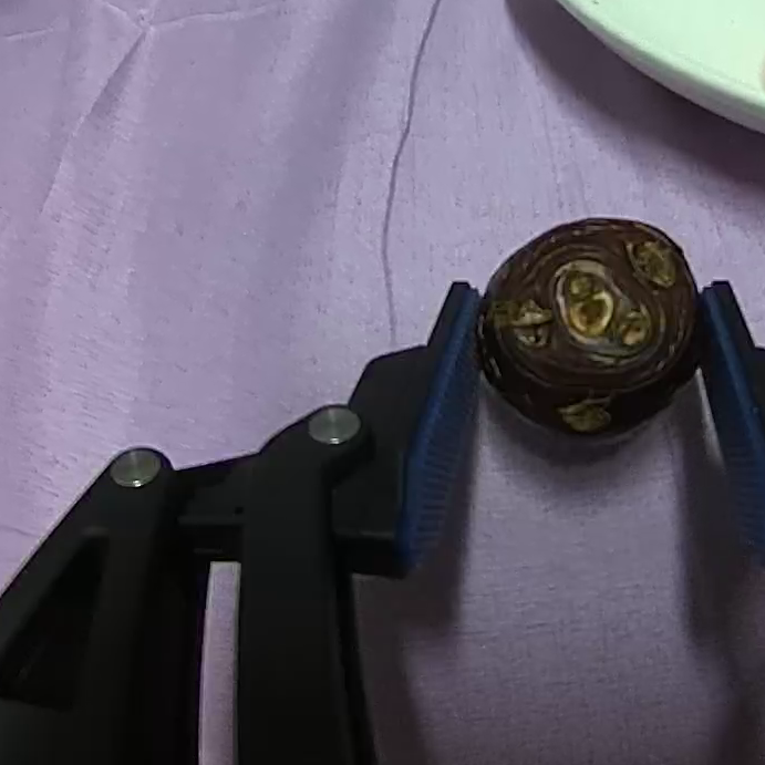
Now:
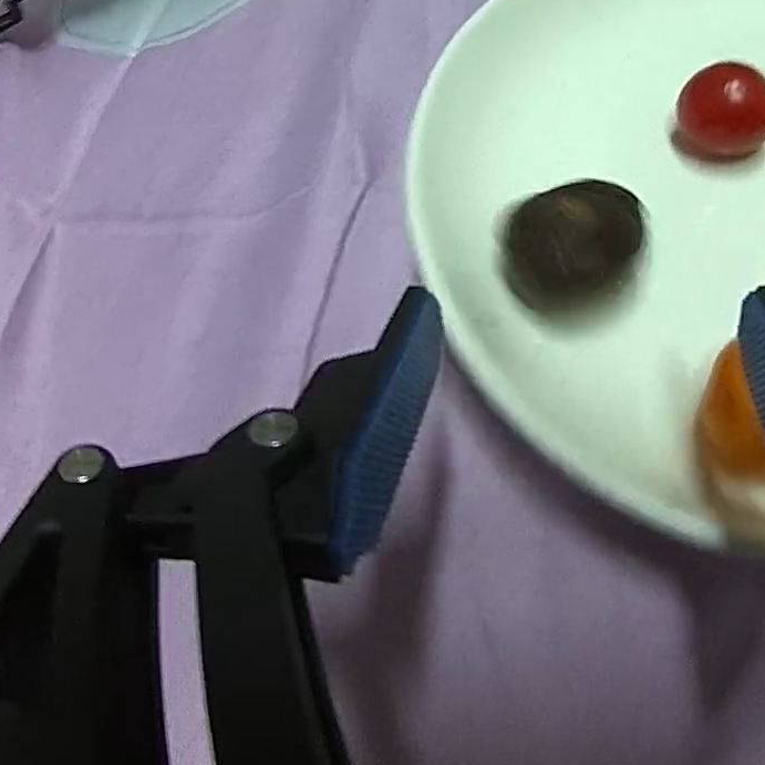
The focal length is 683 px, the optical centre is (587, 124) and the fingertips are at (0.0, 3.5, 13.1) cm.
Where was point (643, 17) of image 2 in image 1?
out of view
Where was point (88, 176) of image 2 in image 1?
out of view
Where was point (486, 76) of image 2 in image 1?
out of view
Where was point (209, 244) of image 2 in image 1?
[308, 13]
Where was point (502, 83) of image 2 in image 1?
out of view
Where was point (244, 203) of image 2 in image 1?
out of view
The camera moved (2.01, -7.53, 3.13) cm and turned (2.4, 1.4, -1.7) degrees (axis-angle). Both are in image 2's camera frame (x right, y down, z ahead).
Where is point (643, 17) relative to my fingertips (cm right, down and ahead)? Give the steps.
Match in image 1: out of view, so can't triangulate
Depth ≈ 26.9 cm
Right of the camera = (x - centre x) * depth / focal length = (643 - 587) * 26.9 / 683 = 2.2 cm
Down from the camera = (y - centre y) * depth / focal length = (17 - 124) * 26.9 / 683 = -4.2 cm
Offset = (right, down, depth) - fingertips = (2.2, -4.2, 26.9) - (0.0, 3.5, 13.1) = (2.2, -7.7, 13.8) cm
Would the fingertips close on that exact spot? no
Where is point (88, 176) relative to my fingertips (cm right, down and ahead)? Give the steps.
Match in image 1: out of view, so can't triangulate
Depth ≈ 22.3 cm
Right of the camera ≈ -20.4 cm
Down from the camera ≈ 2.1 cm
Offset = (right, down, depth) - fingertips = (-20.4, 2.1, 22.3) - (0.0, 3.5, 13.1) = (-20.4, -1.4, 9.2) cm
Would the fingertips close on that exact spot? no
